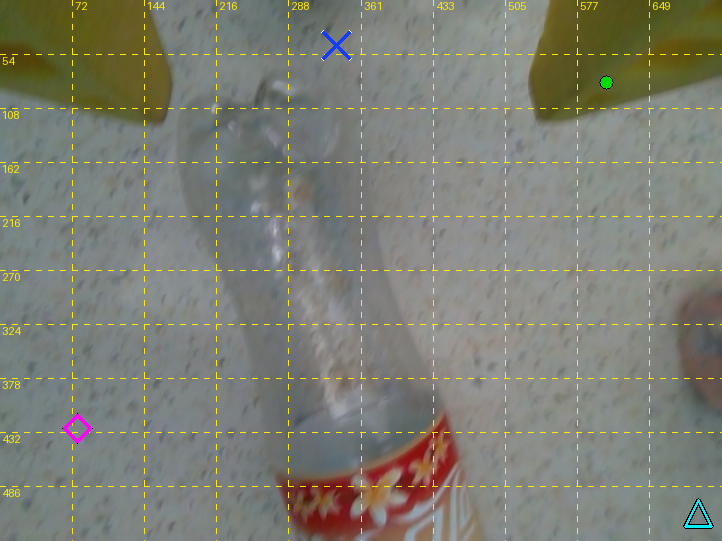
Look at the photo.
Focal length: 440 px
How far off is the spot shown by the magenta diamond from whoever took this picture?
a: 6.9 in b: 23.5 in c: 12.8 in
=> a
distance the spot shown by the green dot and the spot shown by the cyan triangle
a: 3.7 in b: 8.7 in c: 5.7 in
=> b
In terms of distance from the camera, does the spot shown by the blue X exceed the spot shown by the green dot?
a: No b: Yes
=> b
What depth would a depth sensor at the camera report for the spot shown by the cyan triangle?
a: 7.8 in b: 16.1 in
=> a
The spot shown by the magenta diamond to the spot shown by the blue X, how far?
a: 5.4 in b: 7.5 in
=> b
